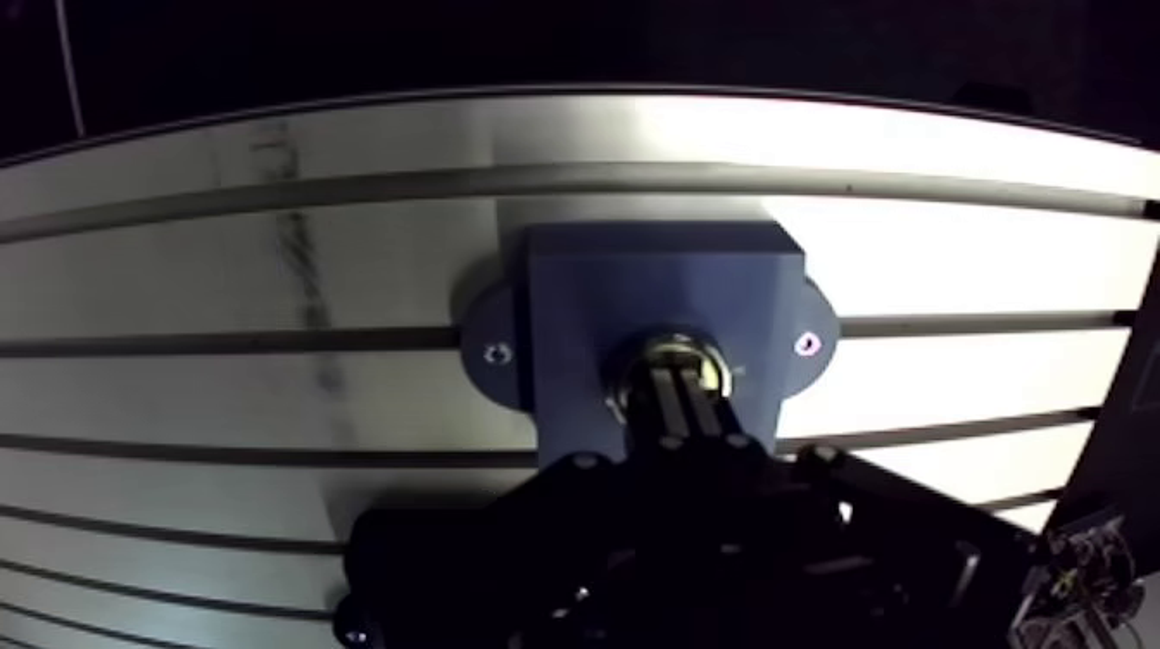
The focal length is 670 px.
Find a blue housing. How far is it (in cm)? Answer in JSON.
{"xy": [589, 285], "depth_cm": 17.2}
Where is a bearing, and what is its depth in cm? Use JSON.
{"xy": [629, 366], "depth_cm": 17.6}
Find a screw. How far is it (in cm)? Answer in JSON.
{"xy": [499, 351], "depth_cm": 20.0}
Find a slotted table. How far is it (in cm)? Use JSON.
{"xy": [258, 397], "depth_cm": 21.8}
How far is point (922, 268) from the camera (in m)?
0.197
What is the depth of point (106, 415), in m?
0.222
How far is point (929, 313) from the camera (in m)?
0.205
